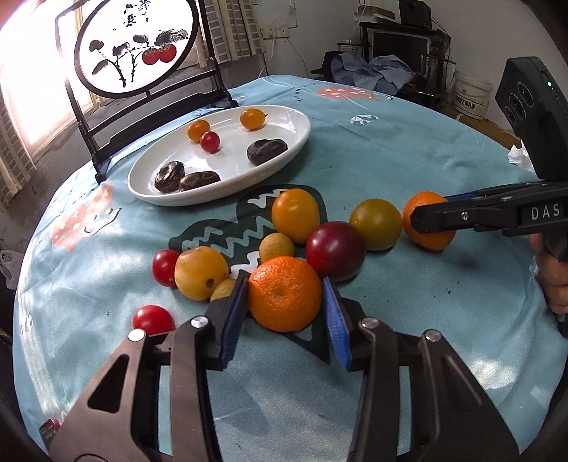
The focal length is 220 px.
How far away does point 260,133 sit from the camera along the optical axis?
0.31 metres

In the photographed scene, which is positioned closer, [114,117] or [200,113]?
[114,117]

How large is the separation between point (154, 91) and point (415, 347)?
3.945ft

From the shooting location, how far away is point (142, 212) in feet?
0.75

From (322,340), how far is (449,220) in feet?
0.35

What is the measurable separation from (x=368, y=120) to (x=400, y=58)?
4.169 feet

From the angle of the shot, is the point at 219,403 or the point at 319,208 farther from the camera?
the point at 319,208

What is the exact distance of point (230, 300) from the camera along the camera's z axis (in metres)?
0.10

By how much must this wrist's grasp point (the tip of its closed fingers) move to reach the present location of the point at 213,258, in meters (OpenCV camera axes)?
(-0.048, -0.012, 0.011)

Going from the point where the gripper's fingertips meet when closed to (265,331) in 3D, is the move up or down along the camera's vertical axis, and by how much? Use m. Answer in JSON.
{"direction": "down", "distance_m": 0.032}

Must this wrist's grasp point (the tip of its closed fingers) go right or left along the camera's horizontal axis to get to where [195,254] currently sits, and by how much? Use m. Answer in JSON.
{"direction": "left", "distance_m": 0.060}

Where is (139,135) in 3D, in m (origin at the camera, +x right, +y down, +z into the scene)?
(-0.333, -0.206, 0.393)

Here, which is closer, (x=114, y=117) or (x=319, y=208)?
(x=319, y=208)

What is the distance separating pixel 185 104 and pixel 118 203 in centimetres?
30.6

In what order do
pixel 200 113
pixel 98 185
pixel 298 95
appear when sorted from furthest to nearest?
pixel 200 113 → pixel 298 95 → pixel 98 185

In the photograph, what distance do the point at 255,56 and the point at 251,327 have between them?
4.198ft

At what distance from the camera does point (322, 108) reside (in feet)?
1.13

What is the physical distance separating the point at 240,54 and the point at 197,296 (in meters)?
1.07

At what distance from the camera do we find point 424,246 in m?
0.14

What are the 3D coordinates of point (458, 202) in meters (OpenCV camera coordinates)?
(0.107, -0.014, 0.102)

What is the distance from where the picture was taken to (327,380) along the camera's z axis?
0.10 meters

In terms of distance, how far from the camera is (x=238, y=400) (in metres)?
0.10

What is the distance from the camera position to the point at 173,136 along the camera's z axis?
32.0 cm

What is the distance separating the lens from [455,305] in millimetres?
110

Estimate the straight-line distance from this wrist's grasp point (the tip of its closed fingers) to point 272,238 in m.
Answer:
0.04

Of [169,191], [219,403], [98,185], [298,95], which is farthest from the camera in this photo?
[298,95]

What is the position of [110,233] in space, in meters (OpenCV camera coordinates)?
(-0.214, 0.010, 0.206)
